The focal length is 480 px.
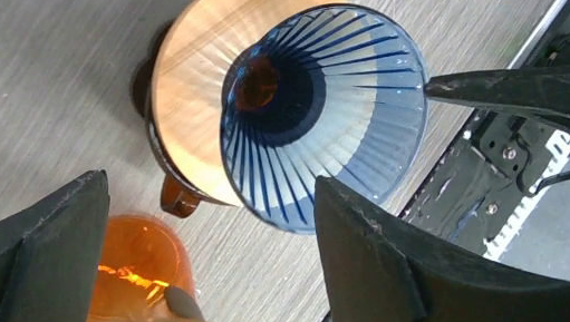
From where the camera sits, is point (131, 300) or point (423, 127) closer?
point (423, 127)

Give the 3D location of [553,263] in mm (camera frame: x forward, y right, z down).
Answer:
(542, 271, 103)

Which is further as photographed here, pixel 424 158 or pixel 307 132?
pixel 424 158

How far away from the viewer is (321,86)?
0.819 ft

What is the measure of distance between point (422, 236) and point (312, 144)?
0.15 m

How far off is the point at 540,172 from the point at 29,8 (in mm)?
458

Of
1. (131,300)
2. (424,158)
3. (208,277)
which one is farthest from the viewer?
(424,158)

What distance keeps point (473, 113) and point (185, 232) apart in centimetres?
26.7

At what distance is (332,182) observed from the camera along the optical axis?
0.14 m

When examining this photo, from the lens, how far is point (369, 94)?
23.6 cm

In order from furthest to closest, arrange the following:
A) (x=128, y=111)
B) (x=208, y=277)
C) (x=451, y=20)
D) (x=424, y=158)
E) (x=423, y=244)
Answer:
(x=424, y=158) → (x=451, y=20) → (x=208, y=277) → (x=128, y=111) → (x=423, y=244)

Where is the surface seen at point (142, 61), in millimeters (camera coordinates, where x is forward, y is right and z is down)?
(298, -92, -64)

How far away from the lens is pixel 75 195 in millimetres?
112

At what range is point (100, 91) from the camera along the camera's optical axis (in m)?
0.29

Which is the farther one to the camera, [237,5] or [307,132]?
[307,132]

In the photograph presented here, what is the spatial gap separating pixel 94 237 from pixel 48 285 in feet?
0.12

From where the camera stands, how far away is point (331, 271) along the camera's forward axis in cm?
13.0

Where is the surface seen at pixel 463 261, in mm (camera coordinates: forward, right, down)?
(86, 29, 16)

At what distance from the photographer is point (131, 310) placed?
25.1cm

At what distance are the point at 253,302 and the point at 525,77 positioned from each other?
310 mm

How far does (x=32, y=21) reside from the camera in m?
0.26

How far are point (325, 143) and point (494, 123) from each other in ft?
0.81

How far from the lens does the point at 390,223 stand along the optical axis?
10.6 cm
